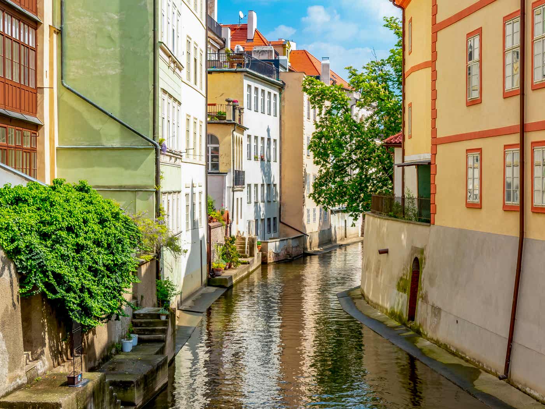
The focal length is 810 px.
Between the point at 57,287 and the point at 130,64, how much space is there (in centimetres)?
1319

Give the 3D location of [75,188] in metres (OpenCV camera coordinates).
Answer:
(-3.98, -0.33, 16.43)

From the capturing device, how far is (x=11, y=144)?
73.5ft

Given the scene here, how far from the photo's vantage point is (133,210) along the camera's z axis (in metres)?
25.4

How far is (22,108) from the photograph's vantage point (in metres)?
23.3

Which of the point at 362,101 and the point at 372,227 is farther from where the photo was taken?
the point at 362,101

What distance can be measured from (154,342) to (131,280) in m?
4.04

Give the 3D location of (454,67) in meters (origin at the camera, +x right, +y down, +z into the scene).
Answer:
(5.10, -3.84, 22.79)

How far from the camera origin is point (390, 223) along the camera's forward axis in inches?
1205

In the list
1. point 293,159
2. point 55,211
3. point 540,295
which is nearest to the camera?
point 55,211

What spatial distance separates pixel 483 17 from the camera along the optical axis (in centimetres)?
2065

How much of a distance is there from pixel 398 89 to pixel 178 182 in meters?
23.0

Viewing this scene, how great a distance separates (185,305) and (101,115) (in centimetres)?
893

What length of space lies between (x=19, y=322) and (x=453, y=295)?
13.1m

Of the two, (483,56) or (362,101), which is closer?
(483,56)

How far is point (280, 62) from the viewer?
64.3 metres

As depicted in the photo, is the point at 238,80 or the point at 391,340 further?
the point at 238,80

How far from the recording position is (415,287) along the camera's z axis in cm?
2649

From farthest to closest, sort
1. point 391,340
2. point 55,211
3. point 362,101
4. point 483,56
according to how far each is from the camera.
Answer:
point 362,101 → point 391,340 → point 483,56 → point 55,211

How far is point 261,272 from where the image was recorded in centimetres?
4597

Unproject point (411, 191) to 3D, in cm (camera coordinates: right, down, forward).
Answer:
(574, -55, 3358)

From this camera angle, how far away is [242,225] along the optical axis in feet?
172

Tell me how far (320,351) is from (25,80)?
11.5m
